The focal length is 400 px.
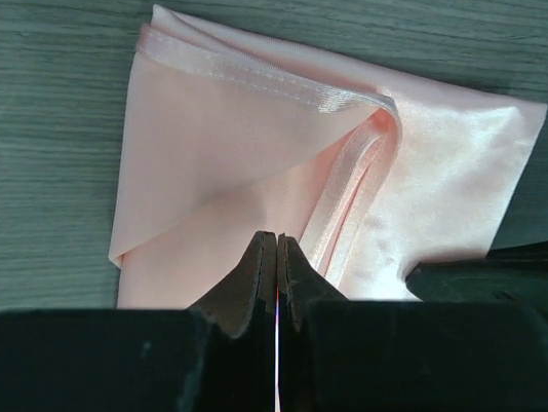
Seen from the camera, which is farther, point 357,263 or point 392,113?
point 357,263

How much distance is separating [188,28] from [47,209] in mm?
79

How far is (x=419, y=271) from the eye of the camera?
0.18m

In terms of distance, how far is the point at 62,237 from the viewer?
0.487 ft

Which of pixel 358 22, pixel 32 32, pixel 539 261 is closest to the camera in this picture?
pixel 32 32

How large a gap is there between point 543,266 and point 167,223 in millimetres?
148

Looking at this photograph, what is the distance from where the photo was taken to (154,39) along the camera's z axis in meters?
0.12

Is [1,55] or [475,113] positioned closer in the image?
[1,55]

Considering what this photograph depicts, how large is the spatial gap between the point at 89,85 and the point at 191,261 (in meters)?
0.07

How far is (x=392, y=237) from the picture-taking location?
177 mm

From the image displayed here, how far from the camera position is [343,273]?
183mm

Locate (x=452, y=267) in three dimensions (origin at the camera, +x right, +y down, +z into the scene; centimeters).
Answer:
(7.8, 2.7, 17.5)

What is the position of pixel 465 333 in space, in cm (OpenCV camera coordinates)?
(1.6, 1.0, 3.2)

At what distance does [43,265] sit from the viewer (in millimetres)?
152

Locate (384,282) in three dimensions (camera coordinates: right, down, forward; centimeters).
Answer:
(5.2, 3.5, 18.8)

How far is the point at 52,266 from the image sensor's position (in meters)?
0.15

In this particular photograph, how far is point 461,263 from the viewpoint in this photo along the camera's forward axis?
0.18 meters

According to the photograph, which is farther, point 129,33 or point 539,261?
point 539,261

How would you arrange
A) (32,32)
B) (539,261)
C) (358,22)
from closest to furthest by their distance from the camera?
(32,32)
(358,22)
(539,261)

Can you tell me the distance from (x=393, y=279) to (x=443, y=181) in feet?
0.17

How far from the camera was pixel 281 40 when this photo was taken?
13.5 centimetres

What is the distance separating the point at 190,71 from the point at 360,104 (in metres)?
0.06

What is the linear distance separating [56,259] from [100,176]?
0.04 meters
